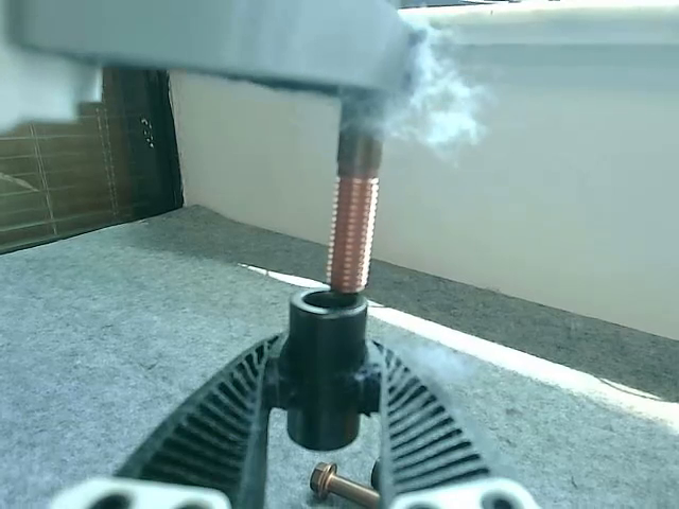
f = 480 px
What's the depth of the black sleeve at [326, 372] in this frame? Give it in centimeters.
10.6 cm
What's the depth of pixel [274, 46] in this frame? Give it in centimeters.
6.2 cm
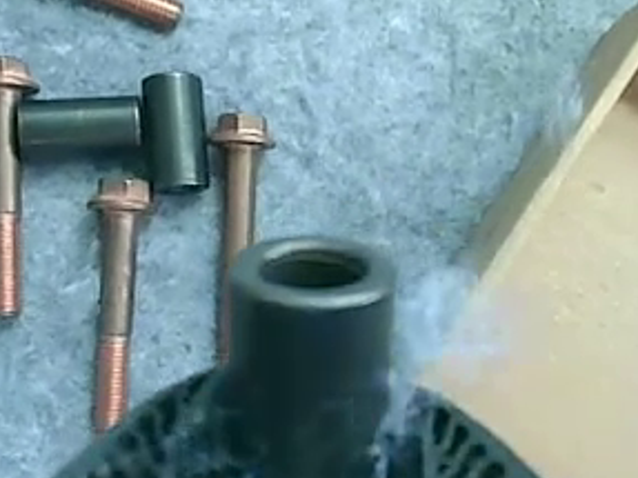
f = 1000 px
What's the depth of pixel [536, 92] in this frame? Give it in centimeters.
32.6 cm
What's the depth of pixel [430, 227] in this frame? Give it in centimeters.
31.5 cm
